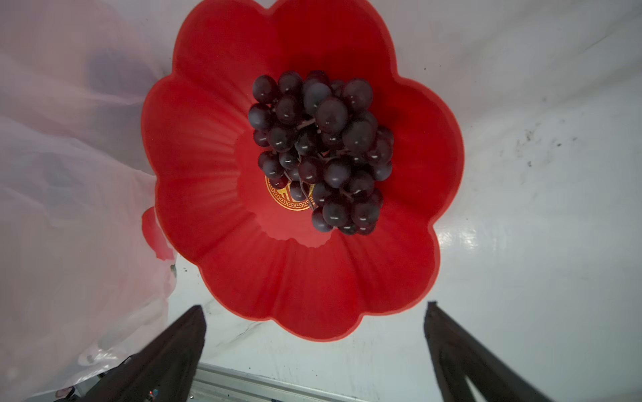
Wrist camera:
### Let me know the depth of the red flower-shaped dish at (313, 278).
About 0.222 m

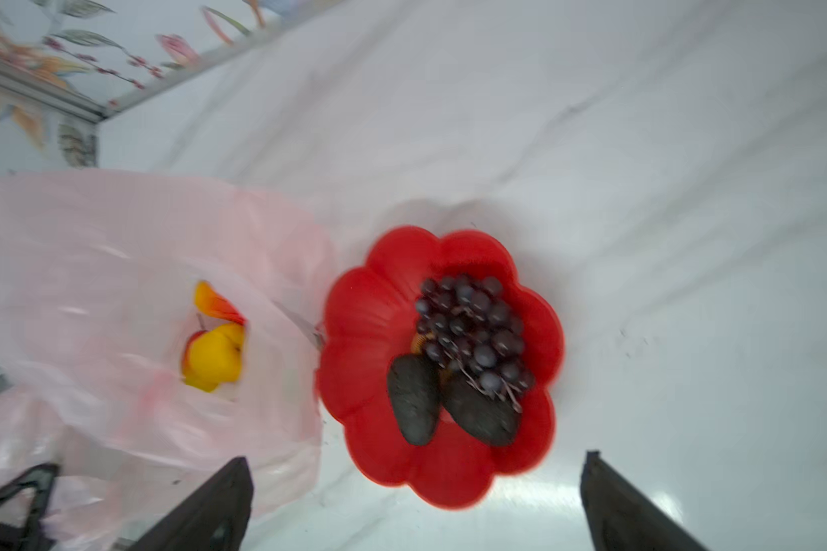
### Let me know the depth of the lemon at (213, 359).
About 0.413 m

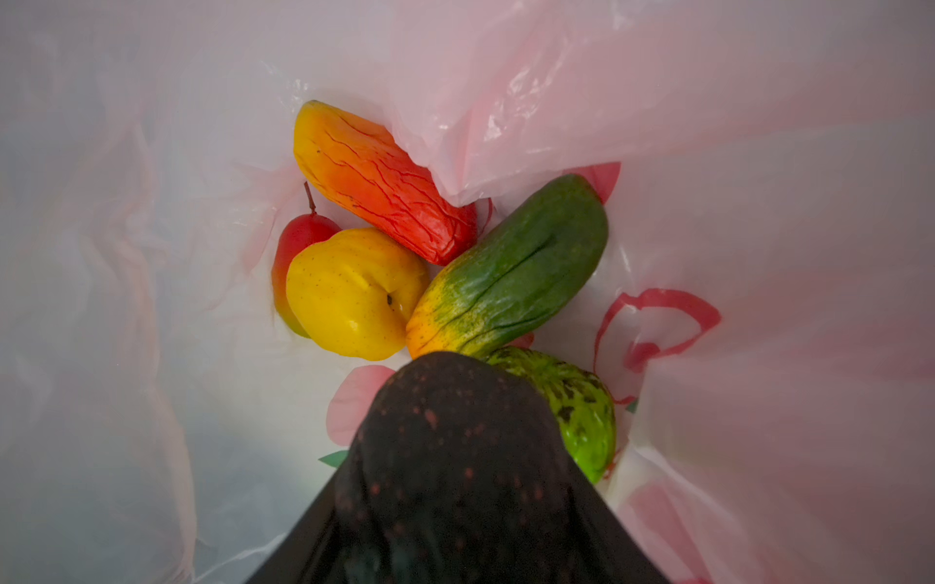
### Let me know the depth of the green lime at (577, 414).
About 0.141 m

